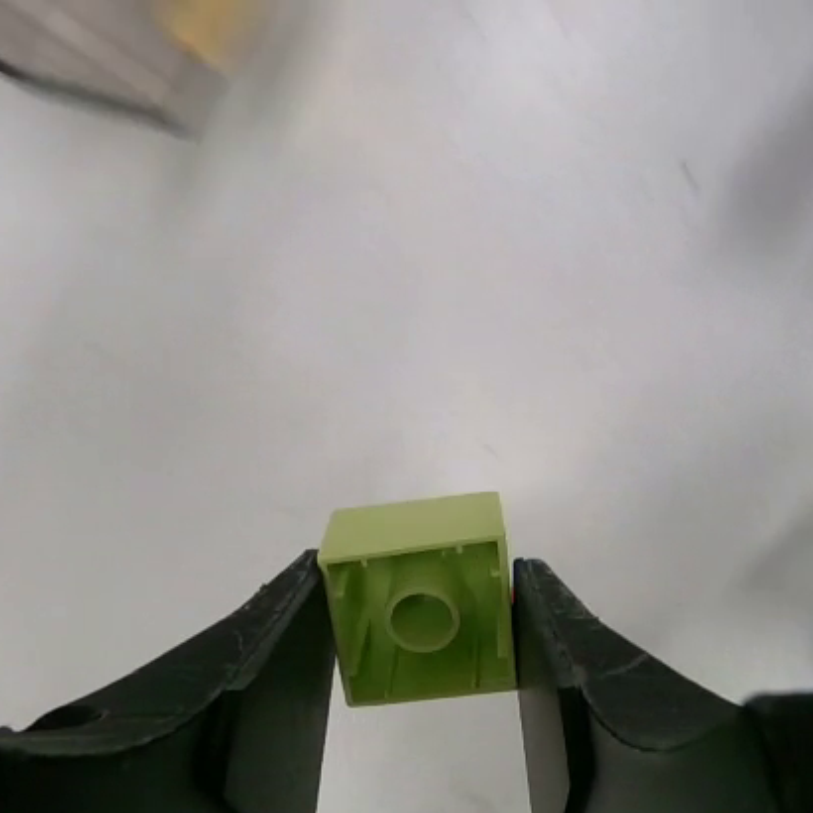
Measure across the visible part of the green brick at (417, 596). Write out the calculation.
Actual span ≈ 3.9 cm
Endpoints: (406, 502), (429, 699)
Apparent span = sqrt((429 - 406)^2 + (699 - 502)^2) = 198 px
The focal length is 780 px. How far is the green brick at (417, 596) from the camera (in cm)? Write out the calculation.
Depth = focal length * actual span / apparent span = 780 * 3.9 / 198 = 15.4 cm
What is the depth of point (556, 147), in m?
0.182
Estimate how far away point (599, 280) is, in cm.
18.8
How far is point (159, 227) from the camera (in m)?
0.206
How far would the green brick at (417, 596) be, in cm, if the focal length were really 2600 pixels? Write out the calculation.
Depth = focal length * actual span / apparent span = 2600 * 3.9 / 198 = 51.2 cm
